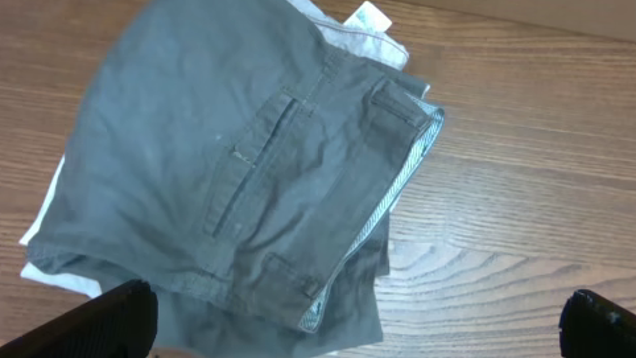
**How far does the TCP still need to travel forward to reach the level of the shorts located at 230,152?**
22.9 centimeters

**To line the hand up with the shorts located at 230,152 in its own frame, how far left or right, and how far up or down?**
left 10.2 centimeters, then down 7.5 centimeters

